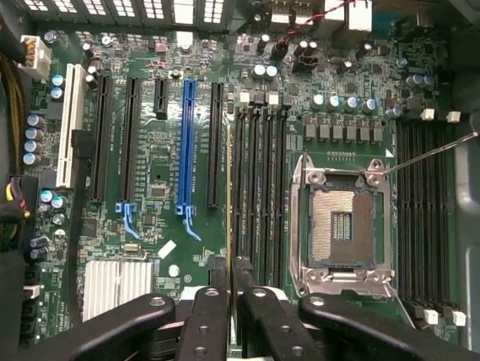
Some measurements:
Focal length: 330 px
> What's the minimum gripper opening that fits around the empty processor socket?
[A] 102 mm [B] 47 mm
B
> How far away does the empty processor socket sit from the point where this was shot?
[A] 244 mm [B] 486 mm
A
